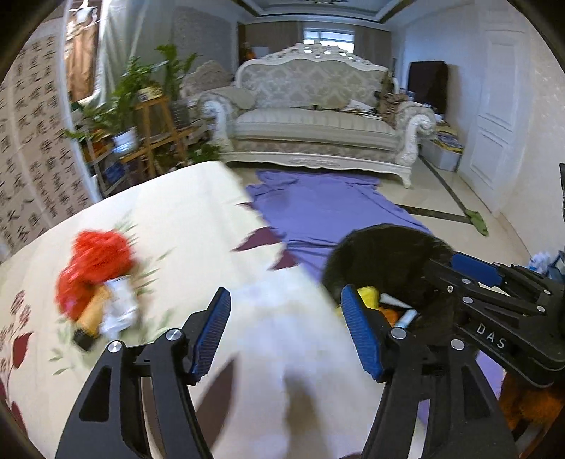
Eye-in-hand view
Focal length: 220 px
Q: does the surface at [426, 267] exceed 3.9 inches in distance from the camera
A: Yes.
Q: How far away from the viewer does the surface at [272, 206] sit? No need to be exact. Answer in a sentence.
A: It's 53 inches away.
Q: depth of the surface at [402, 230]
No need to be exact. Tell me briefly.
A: Close to 13 inches.
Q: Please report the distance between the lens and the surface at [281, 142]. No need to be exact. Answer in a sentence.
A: Its depth is about 60 inches.
